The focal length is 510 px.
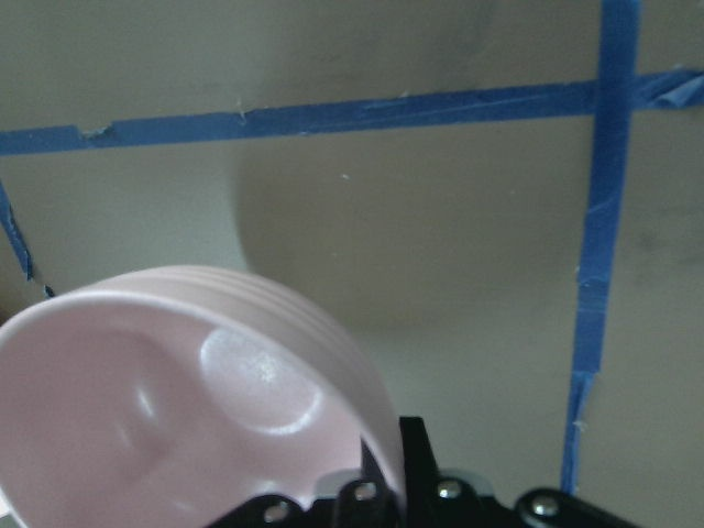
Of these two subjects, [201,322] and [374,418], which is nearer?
[374,418]

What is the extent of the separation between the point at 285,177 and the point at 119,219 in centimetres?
7.8

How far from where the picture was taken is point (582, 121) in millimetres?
151

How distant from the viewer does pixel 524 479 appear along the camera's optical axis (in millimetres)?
222

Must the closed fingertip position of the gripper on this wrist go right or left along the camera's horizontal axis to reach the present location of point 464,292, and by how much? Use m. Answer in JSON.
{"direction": "right", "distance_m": 0.028}

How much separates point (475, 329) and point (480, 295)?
0.015 meters

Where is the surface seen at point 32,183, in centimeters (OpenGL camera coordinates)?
(-13.4, 3.5, -21.3)

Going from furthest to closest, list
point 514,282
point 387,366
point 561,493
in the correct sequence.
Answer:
1. point 387,366
2. point 514,282
3. point 561,493

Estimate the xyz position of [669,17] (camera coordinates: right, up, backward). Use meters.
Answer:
(0.084, 0.066, -0.134)

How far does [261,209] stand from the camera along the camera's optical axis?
0.192 metres

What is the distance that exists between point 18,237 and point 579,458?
261mm

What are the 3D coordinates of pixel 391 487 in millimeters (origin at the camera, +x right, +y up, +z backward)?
(9, -51, -118)

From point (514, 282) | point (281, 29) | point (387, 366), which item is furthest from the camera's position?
point (387, 366)

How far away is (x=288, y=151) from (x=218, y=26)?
45 millimetres

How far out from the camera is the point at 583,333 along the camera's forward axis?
18.3 cm

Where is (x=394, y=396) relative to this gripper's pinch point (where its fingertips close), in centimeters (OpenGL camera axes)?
(0.5, 0.2, -5.8)

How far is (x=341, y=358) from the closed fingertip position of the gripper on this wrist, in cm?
5.1

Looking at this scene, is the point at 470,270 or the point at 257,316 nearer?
the point at 257,316

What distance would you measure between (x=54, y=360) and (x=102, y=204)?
3.13 inches

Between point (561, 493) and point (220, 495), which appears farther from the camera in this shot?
point (220, 495)

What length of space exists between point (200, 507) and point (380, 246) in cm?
11.2

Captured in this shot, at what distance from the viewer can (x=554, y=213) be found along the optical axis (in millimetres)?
166

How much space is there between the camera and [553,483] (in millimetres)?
219

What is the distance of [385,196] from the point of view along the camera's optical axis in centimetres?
17.7

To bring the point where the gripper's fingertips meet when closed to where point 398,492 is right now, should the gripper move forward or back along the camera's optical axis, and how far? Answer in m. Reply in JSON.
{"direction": "back", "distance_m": 0.043}

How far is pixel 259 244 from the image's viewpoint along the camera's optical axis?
0.199 m

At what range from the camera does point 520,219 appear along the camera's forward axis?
0.169 meters
